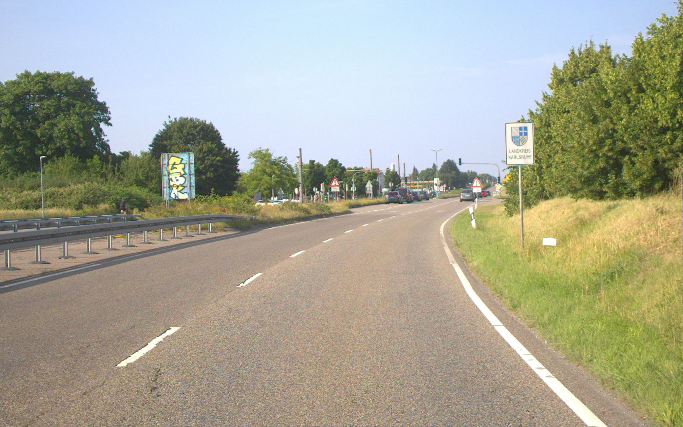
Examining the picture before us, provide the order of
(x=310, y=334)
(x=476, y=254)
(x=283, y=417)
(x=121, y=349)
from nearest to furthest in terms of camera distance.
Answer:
(x=283, y=417)
(x=121, y=349)
(x=310, y=334)
(x=476, y=254)

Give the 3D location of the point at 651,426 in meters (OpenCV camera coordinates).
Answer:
(2.05, 1.42, 8.02)

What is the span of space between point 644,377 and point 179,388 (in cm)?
354

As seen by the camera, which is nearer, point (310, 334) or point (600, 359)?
point (600, 359)

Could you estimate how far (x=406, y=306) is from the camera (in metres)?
16.3

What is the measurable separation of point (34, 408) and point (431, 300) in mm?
9438

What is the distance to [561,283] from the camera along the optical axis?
1714cm

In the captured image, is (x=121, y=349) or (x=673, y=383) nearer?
(x=673, y=383)

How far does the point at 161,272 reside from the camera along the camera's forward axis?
22373 millimetres

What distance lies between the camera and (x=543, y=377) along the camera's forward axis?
1017 centimetres

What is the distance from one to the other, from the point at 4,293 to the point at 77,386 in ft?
29.3

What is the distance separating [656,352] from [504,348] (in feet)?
6.75

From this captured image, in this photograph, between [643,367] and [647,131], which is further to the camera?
[647,131]

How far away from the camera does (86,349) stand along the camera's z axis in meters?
11.6

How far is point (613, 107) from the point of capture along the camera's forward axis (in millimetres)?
33892

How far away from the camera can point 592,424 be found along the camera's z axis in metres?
8.16

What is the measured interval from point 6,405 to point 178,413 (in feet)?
4.04

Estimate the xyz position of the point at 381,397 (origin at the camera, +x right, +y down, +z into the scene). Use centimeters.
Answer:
(32, 139, 904)

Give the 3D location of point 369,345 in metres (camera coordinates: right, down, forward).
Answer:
(0.30, 1.34, 12.07)

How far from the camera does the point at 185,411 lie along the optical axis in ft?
27.7

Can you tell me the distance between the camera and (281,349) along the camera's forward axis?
11.6 metres

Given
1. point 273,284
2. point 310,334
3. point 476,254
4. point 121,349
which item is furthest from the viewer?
point 476,254

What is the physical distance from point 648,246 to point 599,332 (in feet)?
19.8
